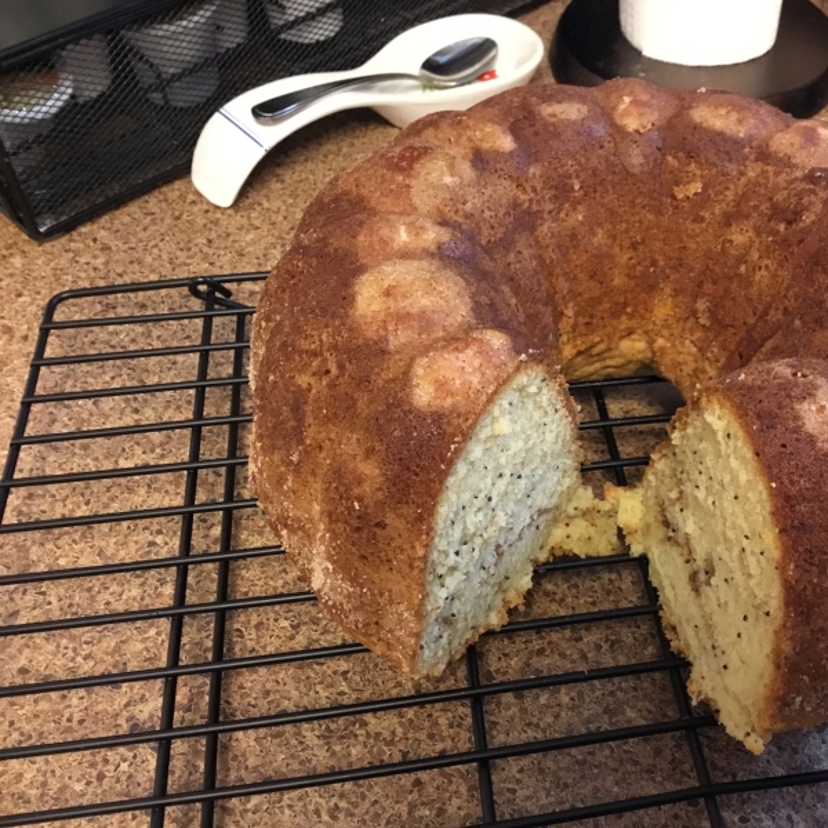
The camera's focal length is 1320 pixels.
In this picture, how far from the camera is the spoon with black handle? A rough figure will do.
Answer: 81 centimeters, roughly.
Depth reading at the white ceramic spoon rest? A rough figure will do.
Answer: About 81 centimeters from the camera.
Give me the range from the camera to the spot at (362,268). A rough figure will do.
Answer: Somewhere near 60 centimeters.
